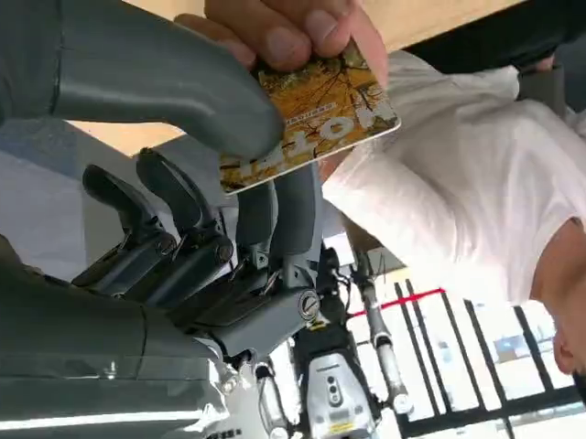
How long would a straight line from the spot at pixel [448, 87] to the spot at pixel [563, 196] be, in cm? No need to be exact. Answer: 26 centimetres.
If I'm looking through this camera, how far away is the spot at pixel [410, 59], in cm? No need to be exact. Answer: 67 centimetres.
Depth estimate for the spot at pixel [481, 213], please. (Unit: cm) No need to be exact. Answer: 58 centimetres.
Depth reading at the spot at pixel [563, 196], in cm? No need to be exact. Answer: 58 centimetres.
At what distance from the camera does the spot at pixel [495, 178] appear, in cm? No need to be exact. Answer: 58 centimetres.
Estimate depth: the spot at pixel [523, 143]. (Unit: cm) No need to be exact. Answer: 59 centimetres.
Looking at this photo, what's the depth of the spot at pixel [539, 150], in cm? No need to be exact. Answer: 59 centimetres.
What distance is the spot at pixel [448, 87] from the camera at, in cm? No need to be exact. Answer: 68 centimetres.
